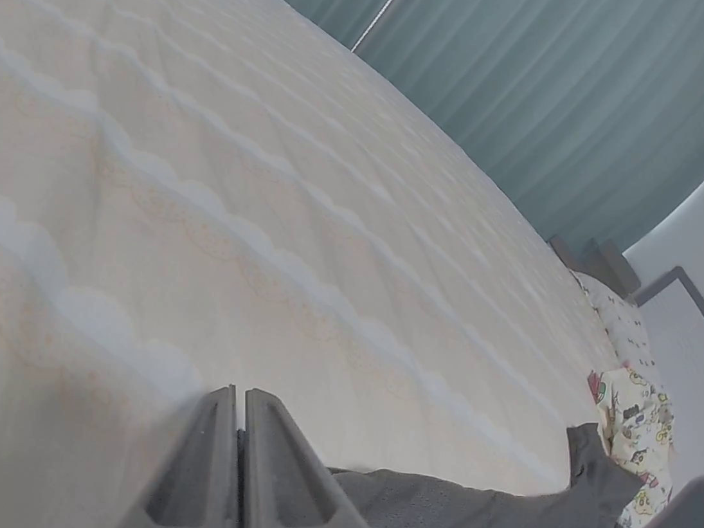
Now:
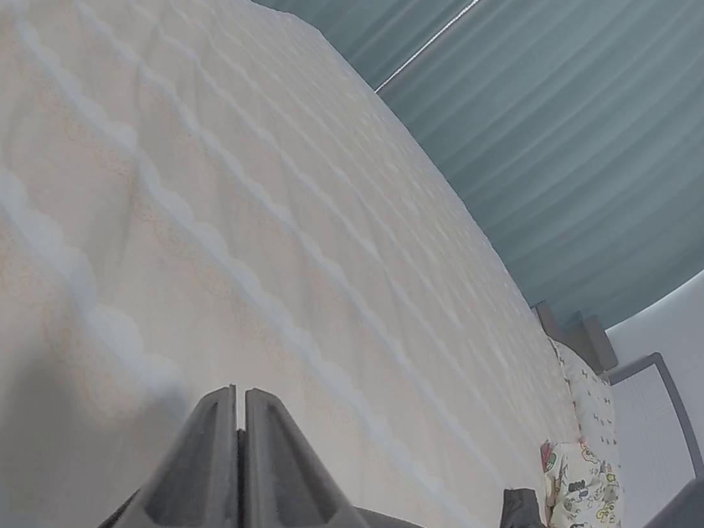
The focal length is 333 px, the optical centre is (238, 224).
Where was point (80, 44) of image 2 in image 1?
[26, 25]
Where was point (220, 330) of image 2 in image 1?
[230, 298]
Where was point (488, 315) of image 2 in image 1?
[511, 251]
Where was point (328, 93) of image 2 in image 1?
[303, 52]
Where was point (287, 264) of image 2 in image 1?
[296, 216]
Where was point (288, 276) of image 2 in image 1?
[299, 228]
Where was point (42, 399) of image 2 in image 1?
[7, 416]
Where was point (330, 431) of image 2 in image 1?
[384, 398]
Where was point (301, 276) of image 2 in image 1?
[314, 226]
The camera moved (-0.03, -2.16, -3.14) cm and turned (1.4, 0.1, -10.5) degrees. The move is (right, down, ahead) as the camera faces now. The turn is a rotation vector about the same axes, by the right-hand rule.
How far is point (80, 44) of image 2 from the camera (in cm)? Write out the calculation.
Same point in image 1: (26, 25)
Lens distortion: too large to triangulate
Depth by eye ≈ 22.6 cm
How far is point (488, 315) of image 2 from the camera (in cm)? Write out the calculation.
Same point in image 1: (511, 251)
Lens distortion: too large to triangulate
Depth by eye ≈ 51.5 cm
